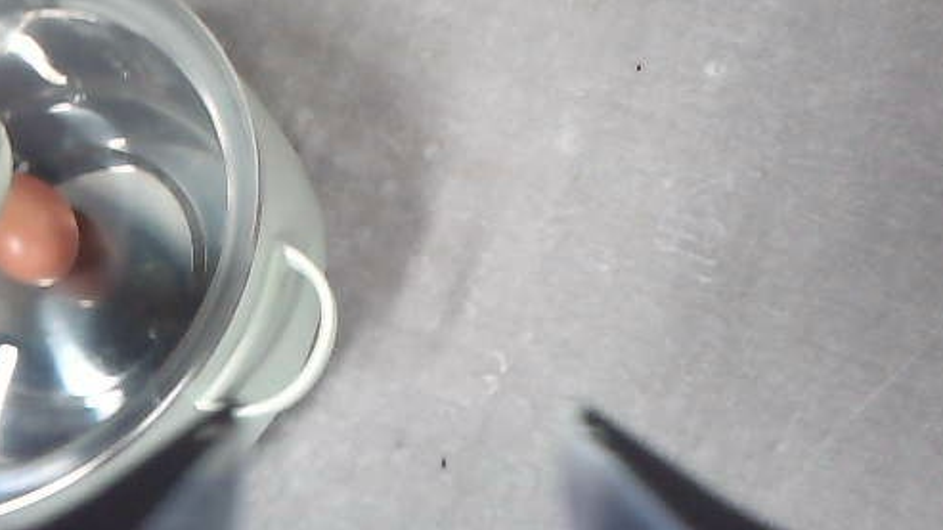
Measured left/right from the fingertips, the brown egg sits 16.6 cm to the left.
The image puts the brown egg at a depth of 38.5 cm.
